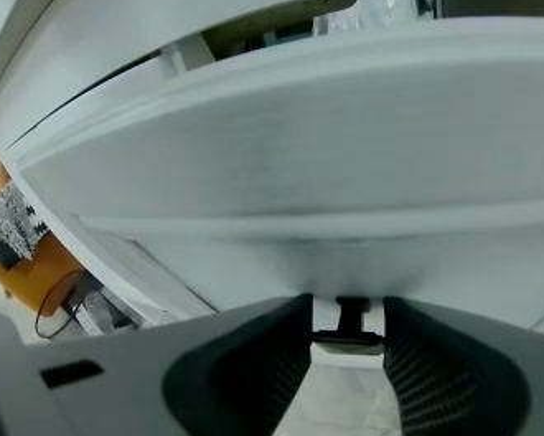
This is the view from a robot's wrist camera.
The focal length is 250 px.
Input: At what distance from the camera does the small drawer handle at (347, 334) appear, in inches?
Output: 3.9 in.
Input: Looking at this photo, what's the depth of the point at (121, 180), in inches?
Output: The camera is 4.1 in from the point at (121, 180).
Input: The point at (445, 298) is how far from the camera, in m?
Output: Roughly 0.088 m from the viewpoint.
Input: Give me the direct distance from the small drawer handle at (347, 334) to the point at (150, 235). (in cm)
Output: My estimate is 9.9 cm.
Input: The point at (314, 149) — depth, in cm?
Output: Roughly 6.3 cm.
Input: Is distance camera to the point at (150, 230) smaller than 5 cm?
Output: No
